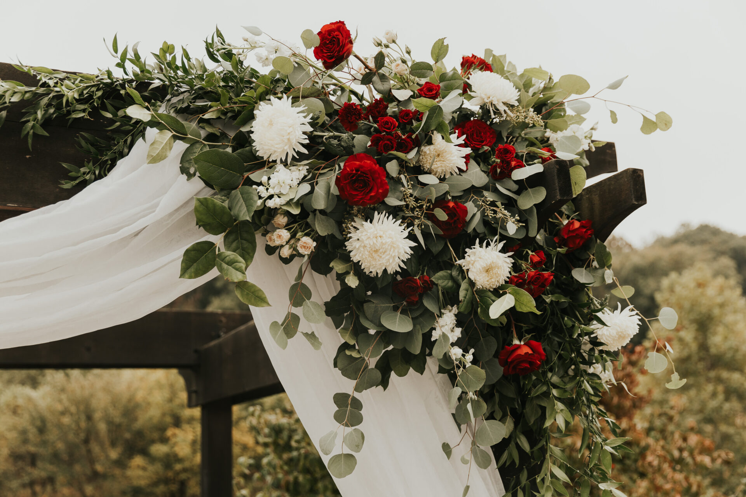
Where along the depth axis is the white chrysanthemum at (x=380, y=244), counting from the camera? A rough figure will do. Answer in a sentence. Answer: In camera coordinates, the white chrysanthemum at (x=380, y=244) has a depth of 52 in.
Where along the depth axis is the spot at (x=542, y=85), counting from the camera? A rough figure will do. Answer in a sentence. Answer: In camera coordinates, the spot at (x=542, y=85) has a depth of 65 in.
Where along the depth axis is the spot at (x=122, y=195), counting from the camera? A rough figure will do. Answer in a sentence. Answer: In camera coordinates, the spot at (x=122, y=195) has a depth of 57 in.
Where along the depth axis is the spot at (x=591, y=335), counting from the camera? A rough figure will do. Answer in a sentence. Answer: In camera coordinates, the spot at (x=591, y=335) has a depth of 62 in.
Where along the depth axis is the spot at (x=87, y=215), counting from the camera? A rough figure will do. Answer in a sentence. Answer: In camera coordinates, the spot at (x=87, y=215) has a depth of 56 in.
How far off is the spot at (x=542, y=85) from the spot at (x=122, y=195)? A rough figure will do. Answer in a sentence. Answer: The straight-line distance between the spot at (x=122, y=195) and the spot at (x=542, y=85) is 35 in.
